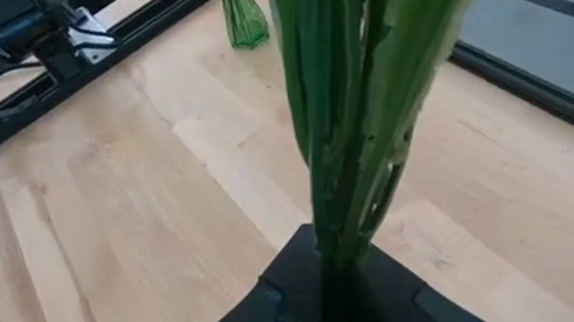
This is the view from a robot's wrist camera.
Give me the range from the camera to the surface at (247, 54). 64.7 cm
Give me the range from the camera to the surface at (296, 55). 7.3 cm
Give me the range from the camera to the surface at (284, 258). 8.4 cm
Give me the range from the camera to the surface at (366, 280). 7.6 cm
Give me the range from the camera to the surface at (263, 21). 64.0 cm
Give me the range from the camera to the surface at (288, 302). 6.6 cm
